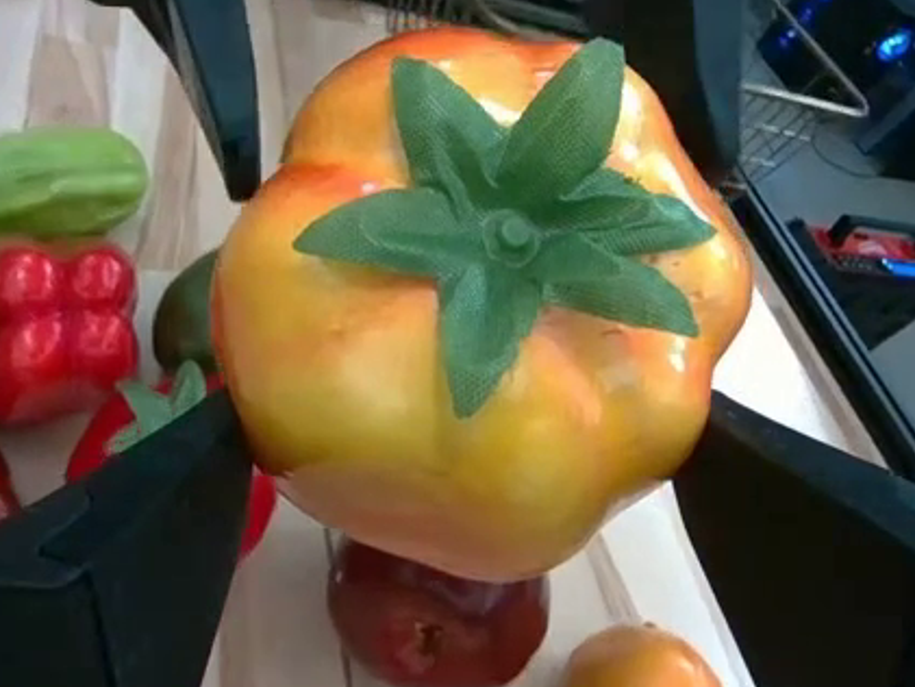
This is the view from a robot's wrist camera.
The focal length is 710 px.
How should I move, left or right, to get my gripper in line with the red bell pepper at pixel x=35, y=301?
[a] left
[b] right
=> [a] left
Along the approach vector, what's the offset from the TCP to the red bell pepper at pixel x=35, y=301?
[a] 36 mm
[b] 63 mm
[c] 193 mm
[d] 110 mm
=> [d] 110 mm
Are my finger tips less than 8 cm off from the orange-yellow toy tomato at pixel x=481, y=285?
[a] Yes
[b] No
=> [a] Yes
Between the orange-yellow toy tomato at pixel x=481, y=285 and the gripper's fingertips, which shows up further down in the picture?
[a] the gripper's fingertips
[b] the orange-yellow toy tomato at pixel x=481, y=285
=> [a] the gripper's fingertips
